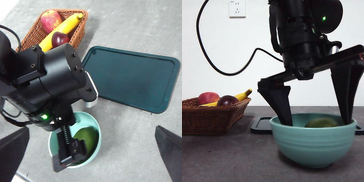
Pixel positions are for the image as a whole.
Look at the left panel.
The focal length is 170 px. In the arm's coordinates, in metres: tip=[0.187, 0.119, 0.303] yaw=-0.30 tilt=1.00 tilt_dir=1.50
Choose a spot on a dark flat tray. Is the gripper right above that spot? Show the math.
Dark flat tray: pixel (131, 77)
Spot straight below the gripper: (137, 180)
Error right in the image ≈ 0.021 m (as if seen from straight overhead; perspective puts the point's pixel left of the landing spot)
Error up in the image ≈ 0.242 m
Image right, in the arm's axes = (cos(yaw), sin(yaw)) = (cos(-0.30), sin(-0.30)) = (0.955, -0.296)
Image up, in the arm's axes = (-sin(yaw), cos(yaw)) = (0.296, 0.955)
Move = error right · image right + error up · image up = 0.021 · (0.955, -0.296) + 0.242 · (0.296, 0.955) = (0.092, 0.225) m
Goal = tip + move = (0.187, 0.119) + (0.092, 0.225) = (0.279, 0.344) m
Length of the move = √(0.092² + 0.225²) = 0.243 m
Lined up (within 0.02 m)? 0.243 ≥ 0.02, so no
